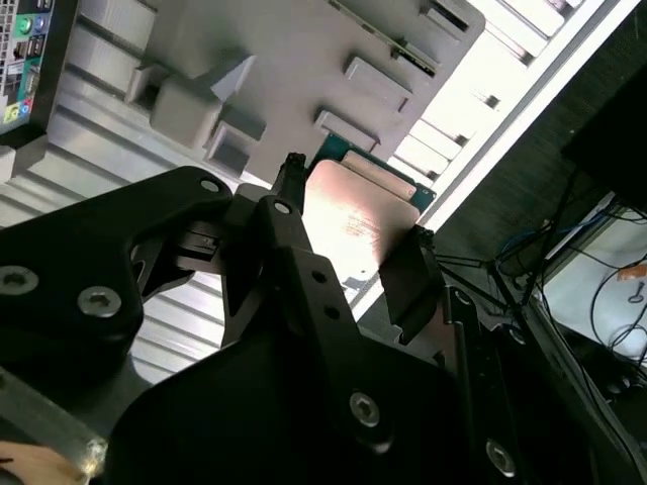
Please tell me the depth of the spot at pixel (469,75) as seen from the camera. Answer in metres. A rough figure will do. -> 0.33 metres.
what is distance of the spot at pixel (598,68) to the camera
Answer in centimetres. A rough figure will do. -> 109 centimetres.
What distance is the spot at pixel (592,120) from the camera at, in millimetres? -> 1168 millimetres.
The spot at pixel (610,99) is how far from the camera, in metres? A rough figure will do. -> 1.15 metres.
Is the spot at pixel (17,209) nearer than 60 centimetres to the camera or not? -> Yes.
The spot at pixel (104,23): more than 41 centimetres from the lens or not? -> No.
